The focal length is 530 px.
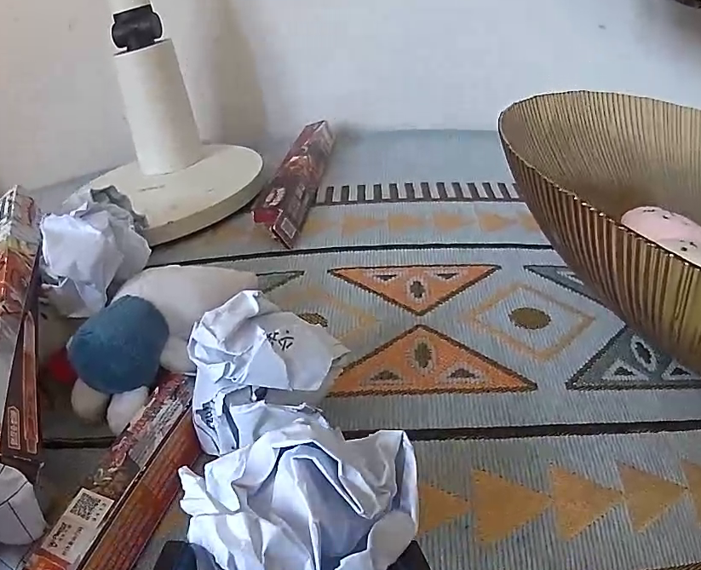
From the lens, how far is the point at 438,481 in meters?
0.16

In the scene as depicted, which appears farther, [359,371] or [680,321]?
[359,371]

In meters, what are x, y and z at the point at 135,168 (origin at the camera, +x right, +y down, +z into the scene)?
(-0.166, -0.101, 0.393)

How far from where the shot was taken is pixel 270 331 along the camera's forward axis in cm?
15.1

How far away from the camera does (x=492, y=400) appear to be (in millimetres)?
185

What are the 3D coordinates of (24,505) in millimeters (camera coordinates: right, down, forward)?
(-94, 59, 120)

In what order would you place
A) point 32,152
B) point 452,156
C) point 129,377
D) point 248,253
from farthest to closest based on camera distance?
point 32,152 → point 452,156 → point 248,253 → point 129,377

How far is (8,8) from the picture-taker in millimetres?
353

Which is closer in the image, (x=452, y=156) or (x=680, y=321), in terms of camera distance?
(x=680, y=321)

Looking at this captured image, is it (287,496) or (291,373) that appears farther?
(291,373)

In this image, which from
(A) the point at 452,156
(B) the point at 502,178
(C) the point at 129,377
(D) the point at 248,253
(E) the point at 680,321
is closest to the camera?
(E) the point at 680,321

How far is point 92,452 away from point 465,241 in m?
0.21

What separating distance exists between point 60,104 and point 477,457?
450 millimetres

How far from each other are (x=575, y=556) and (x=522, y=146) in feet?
0.61

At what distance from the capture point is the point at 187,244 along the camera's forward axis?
11.89 inches

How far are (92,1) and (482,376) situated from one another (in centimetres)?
41.7

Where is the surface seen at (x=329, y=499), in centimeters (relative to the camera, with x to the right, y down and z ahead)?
(-0.4, 4.2, 9.8)

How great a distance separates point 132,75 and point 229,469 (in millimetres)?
320

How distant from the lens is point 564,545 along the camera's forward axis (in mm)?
133

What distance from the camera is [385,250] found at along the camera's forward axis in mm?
277

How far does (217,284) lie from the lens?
8.06 inches

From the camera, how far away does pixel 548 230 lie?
0.20m

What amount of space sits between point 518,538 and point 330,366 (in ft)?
0.25
